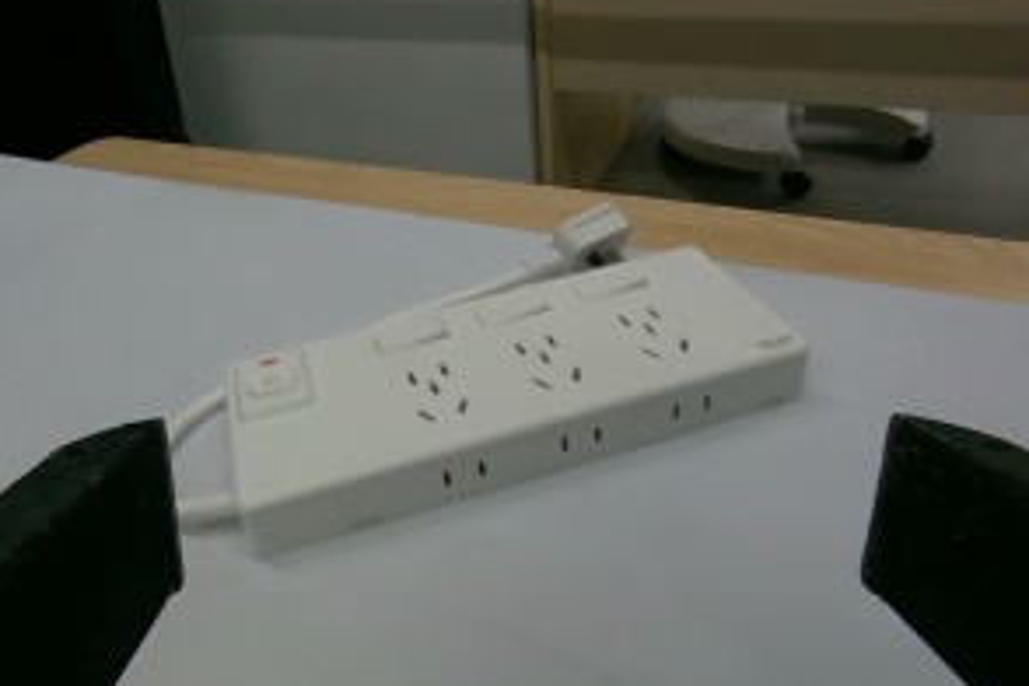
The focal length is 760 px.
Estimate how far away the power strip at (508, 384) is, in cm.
28.6
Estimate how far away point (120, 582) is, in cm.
7.9
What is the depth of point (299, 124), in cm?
167.0
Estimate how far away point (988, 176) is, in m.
1.65
